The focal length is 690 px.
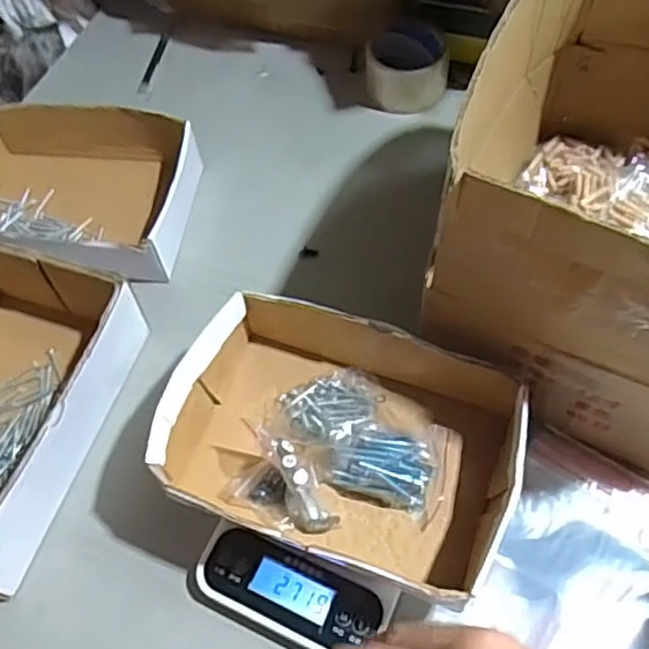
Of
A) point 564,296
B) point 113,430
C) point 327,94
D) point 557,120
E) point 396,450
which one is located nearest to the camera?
point 564,296

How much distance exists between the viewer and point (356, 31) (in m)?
0.797

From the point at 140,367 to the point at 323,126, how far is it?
13.54 inches

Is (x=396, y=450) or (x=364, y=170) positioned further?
(x=364, y=170)

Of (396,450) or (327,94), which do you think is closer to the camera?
(396,450)

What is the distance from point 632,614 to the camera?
488 mm

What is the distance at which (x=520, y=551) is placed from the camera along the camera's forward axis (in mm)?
529

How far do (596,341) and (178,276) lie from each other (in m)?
0.399

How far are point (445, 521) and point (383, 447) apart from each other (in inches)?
2.82

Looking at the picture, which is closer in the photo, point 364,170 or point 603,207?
point 603,207

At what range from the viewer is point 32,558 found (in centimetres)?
54.3

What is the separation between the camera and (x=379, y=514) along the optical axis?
1.698 ft

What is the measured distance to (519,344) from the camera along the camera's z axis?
1.637 feet

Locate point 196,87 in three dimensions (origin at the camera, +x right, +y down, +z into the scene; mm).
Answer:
(-151, -280, 814)

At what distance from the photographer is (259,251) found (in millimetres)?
707

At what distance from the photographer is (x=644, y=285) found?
394 mm

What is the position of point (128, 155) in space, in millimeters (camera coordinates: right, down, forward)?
(-212, -183, 747)

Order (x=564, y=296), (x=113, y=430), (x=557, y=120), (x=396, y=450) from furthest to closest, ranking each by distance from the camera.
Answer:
(x=557, y=120)
(x=113, y=430)
(x=396, y=450)
(x=564, y=296)

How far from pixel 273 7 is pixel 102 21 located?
23.3cm

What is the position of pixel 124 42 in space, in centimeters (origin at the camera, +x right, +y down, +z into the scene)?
(-24.8, -34.9, 85.4)

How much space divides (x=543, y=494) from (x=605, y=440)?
0.212 feet

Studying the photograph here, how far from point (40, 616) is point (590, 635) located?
40.9 centimetres

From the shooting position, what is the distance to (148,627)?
1.724 ft
